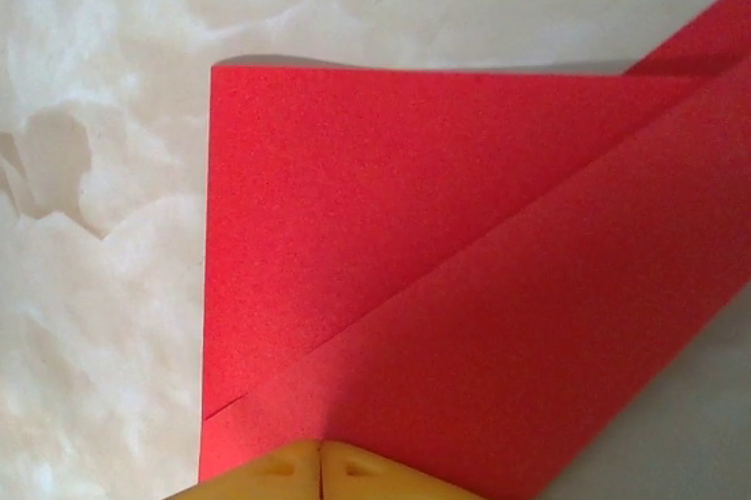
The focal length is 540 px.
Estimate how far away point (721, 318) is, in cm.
5.8
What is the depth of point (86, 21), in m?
0.107
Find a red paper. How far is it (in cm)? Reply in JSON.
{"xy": [458, 262], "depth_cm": 7.2}
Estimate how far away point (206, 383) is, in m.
0.108
